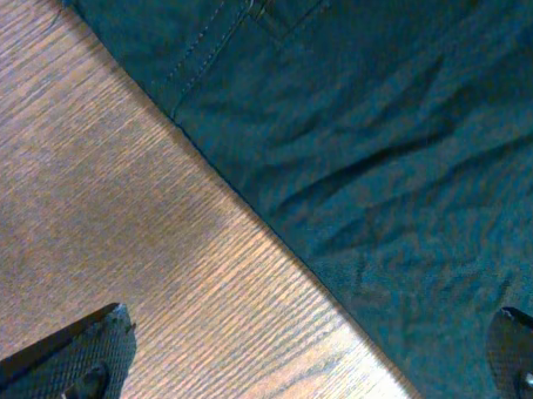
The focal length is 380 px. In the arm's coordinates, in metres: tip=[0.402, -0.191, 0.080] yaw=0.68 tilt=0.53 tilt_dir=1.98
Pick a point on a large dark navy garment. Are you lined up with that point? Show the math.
Large dark navy garment: pixel (437, 117)
Spot straight below the gripper: (281, 273)
Error right in the image ≈ 0.083 m
Error up in the image ≈ 0.081 m
Image right, in the arm's axes = (cos(yaw), sin(yaw)) = (cos(0.68), sin(0.68)) = (0.778, 0.629)
Image up, in the arm's axes = (-sin(yaw), cos(yaw)) = (-0.629, 0.778)
Move = error right * image right + error up * image up = 0.083 * (0.778, 0.629) + 0.081 * (-0.629, 0.778) = (0.014, 0.115) m
Goal = tip + move = (0.402, -0.191) + (0.014, 0.115) = (0.416, -0.076) m
Length of the move = sqrt(0.014^2 + 0.115^2) = 0.116 m
Lined up (within 0.02 m)? 0.116 >= 0.02, so no
